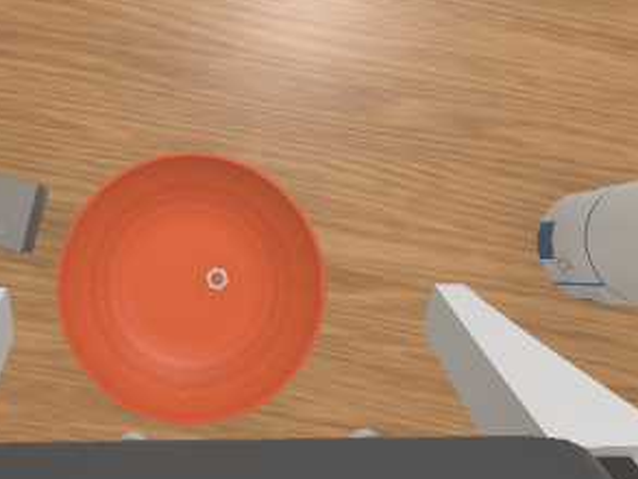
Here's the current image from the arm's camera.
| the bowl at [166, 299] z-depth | 14.8 inches |
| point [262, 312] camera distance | 15.3 inches |
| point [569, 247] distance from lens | 16.1 inches |
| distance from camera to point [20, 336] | 13.9 inches |
